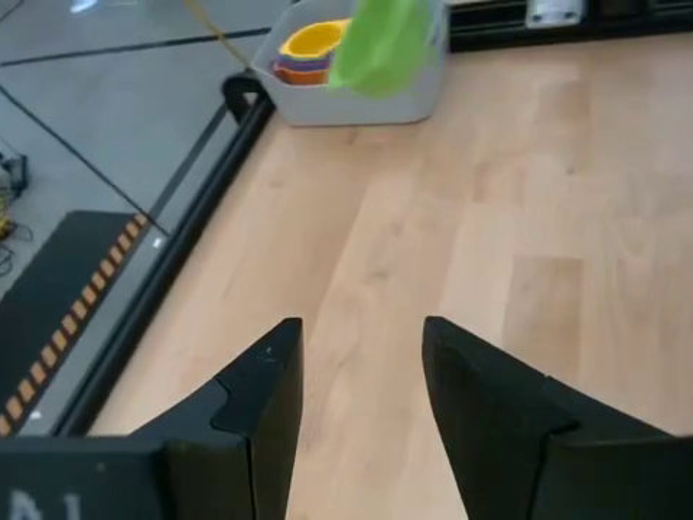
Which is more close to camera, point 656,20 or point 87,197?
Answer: Point 656,20.
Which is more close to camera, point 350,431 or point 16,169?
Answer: Point 350,431.
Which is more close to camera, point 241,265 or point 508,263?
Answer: Point 508,263.
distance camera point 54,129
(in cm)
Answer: 259.2 cm.
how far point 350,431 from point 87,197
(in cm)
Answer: 217.7 cm.
